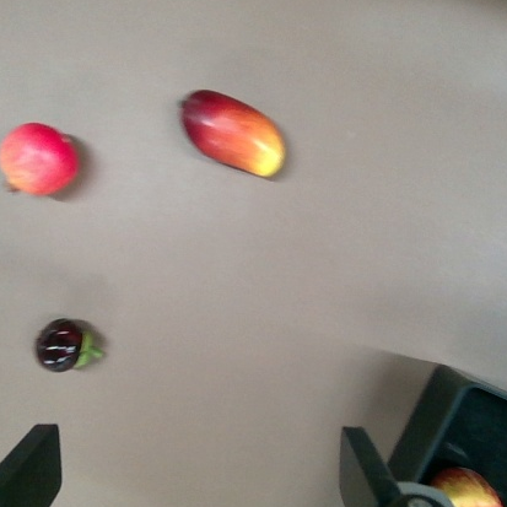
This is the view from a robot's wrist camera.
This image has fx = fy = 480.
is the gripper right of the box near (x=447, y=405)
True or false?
False
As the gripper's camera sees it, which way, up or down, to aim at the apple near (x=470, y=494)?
down
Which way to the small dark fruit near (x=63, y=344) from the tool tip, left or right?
left
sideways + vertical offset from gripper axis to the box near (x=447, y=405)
21.3 cm to the right, 8.7 cm down
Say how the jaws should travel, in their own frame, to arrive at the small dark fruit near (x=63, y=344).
17.9 cm to the left, 5.2 cm down, 36.9 cm forward
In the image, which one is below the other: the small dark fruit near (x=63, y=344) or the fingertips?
The fingertips
